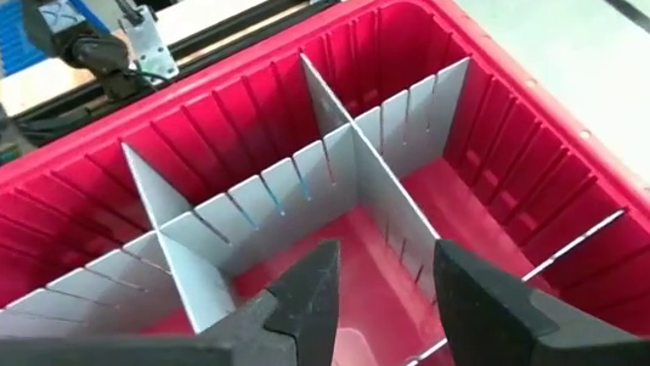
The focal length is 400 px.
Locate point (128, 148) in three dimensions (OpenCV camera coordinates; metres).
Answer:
(-0.180, -0.031, 0.374)

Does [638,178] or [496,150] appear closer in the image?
[638,178]

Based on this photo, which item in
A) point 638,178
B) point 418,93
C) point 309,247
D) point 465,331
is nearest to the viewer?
point 465,331

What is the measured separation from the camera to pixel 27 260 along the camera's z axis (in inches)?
17.09

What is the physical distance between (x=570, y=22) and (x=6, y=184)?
2.008m

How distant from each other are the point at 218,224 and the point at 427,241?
191mm

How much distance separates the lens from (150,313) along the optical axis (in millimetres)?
456

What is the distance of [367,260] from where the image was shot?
1.566 ft

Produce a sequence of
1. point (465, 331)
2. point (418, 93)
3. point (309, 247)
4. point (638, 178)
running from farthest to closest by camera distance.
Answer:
point (309, 247), point (418, 93), point (638, 178), point (465, 331)

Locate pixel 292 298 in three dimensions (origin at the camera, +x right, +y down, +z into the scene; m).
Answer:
(-0.006, 0.021, 0.071)

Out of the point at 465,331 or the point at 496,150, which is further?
the point at 496,150

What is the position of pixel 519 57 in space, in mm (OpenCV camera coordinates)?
(820, -528, 1604)

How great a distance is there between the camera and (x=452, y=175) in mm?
491

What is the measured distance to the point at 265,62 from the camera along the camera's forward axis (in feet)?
1.253

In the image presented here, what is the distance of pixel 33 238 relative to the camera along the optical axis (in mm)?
418

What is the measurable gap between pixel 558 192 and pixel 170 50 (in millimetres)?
640

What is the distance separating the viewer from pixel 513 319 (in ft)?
0.202

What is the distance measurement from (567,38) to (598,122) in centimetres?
44.1

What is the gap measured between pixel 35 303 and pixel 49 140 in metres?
0.381

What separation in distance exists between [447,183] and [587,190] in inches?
8.25

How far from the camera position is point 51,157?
1.195 ft

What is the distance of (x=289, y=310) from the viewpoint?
6.6 centimetres

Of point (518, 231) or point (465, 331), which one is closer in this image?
point (465, 331)
